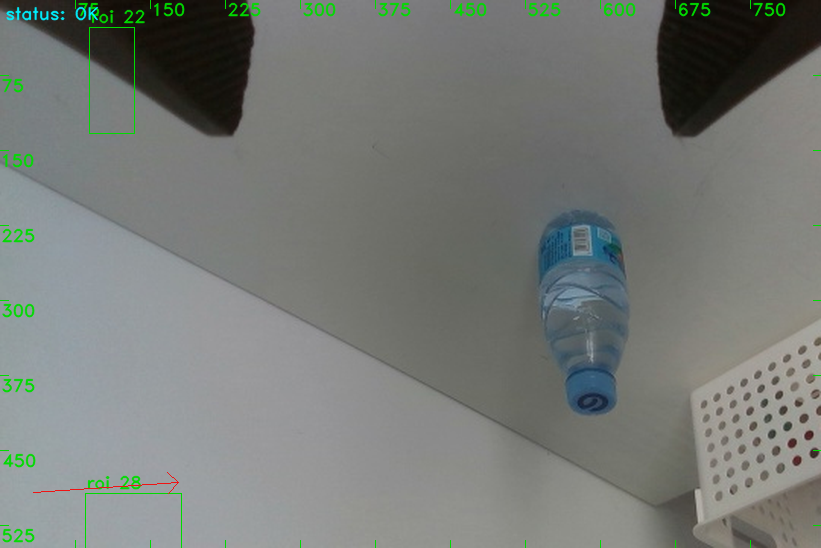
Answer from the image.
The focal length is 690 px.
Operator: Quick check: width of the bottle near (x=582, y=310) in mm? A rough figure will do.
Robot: The bottle near (x=582, y=310): about 62 millimeters.
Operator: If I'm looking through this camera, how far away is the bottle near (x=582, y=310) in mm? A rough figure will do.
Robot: It's roughly 463 millimeters from the lens.
